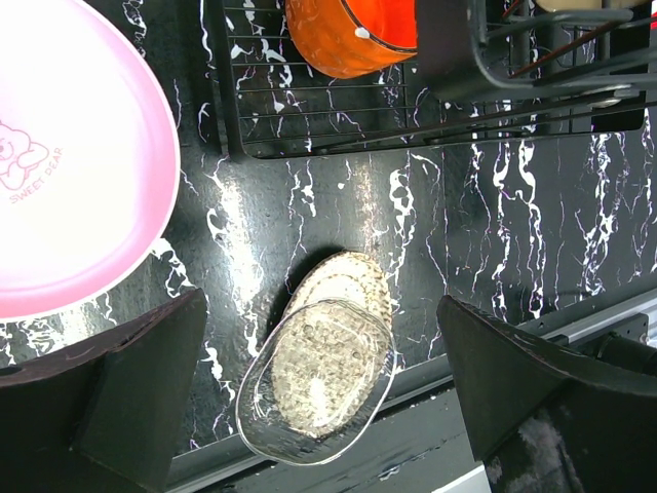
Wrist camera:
### If you kept only the pixel columns with index above width / 2, would the part of the pink plate located at (89, 154) still be visible?
A) no
B) yes
A) no

### If this photo were printed as a transparency, would the pink plate located at (89, 154) appear on the right or left when viewed face-down?
A) left
B) right
B) right

